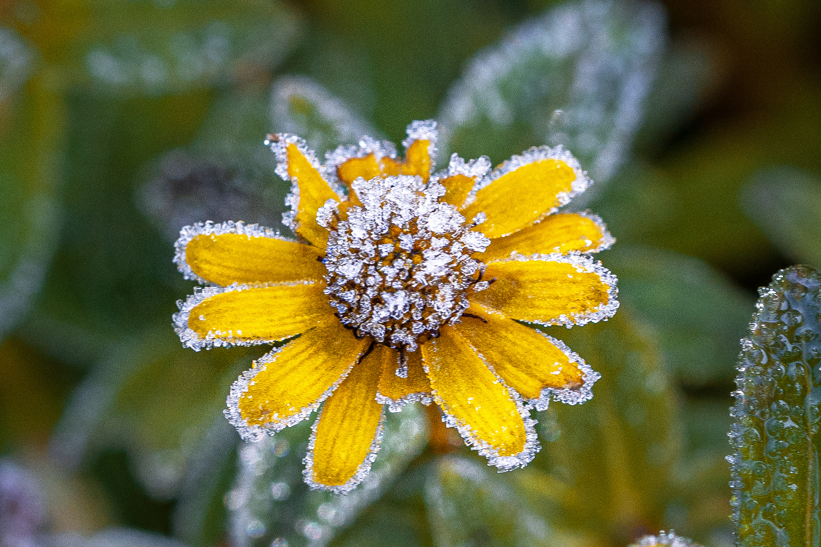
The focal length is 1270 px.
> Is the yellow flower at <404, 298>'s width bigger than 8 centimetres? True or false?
false
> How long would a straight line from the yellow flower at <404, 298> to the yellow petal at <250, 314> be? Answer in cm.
1.2
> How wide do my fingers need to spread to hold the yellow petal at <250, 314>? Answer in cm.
0.5
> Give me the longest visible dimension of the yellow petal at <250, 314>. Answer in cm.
1.2
